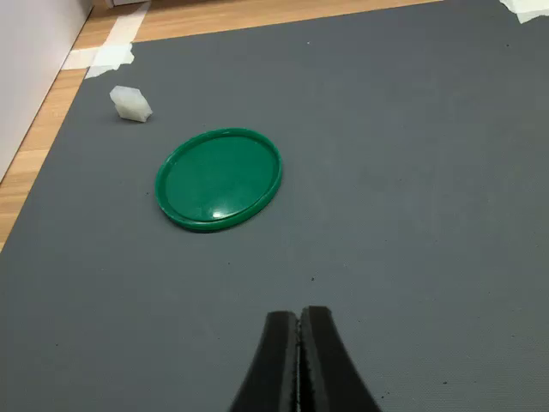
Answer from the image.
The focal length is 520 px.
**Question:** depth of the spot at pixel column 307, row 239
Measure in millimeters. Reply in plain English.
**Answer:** It's about 311 mm away.

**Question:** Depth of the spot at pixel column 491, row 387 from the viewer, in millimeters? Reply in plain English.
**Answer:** Roughly 237 mm.

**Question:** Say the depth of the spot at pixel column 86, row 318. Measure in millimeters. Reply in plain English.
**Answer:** Maybe 305 mm.

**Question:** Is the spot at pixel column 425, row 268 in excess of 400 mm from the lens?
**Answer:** No

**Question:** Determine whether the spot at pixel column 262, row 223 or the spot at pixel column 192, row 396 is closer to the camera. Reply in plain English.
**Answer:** The spot at pixel column 192, row 396 is closer to the camera.

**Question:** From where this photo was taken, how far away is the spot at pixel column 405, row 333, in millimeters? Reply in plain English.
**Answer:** 261 mm from the camera.

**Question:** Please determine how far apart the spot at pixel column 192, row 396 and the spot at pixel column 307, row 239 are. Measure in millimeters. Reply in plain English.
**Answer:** Just about 108 mm.

